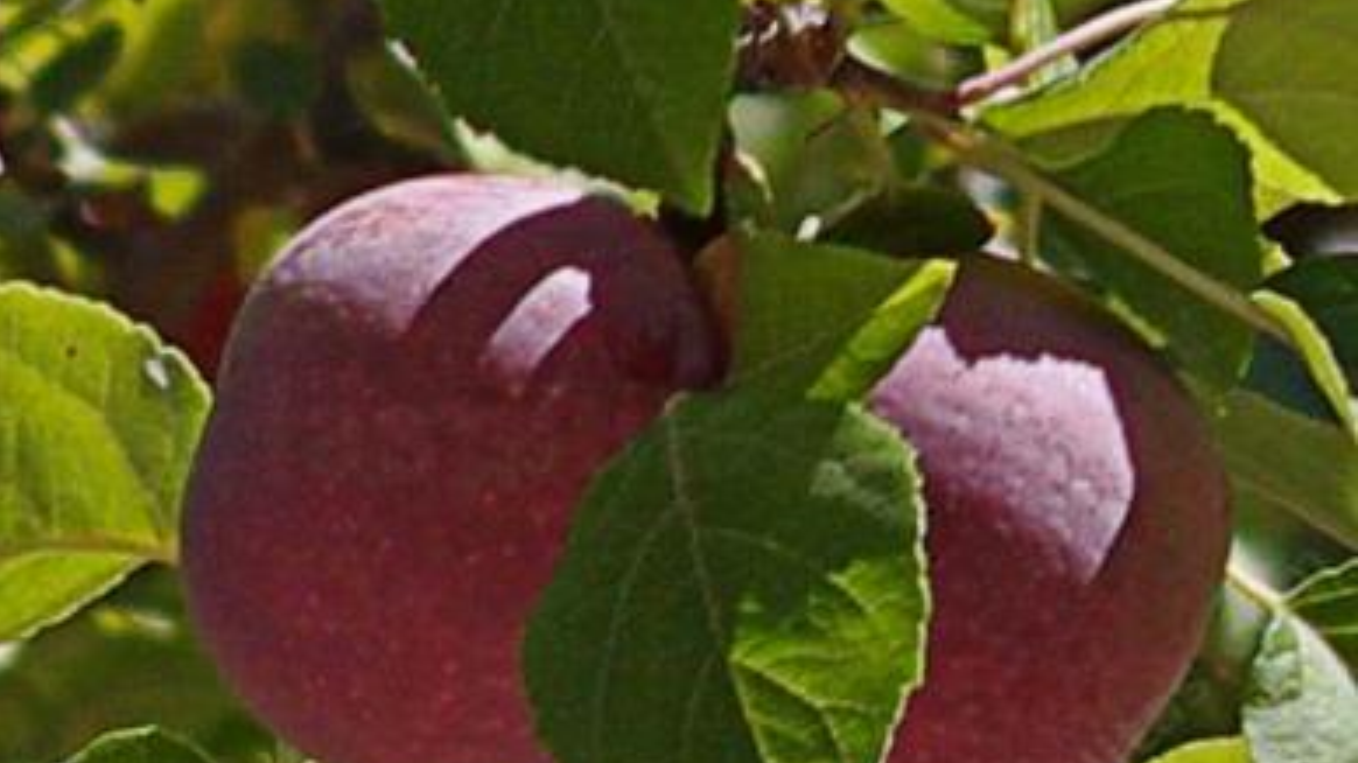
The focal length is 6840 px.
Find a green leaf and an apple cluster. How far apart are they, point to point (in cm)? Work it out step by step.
Green leaf: at (733, 631), depth ≈ 75.6 cm
Apple cluster: at (523, 407), depth ≈ 76.7 cm
Difference across the image ≈ 3.4 cm
Depth difference = 76.7 - 75.6 = 1.1 cm
Distance = √(difference across the image² + depth difference²) = √(3.4² + 1.1²) = 3.6 cm
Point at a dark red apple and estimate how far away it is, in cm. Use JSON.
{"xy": [1027, 596], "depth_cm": 77.0}
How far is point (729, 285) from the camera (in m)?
0.78
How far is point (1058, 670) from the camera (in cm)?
77.0
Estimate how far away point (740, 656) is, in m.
0.76
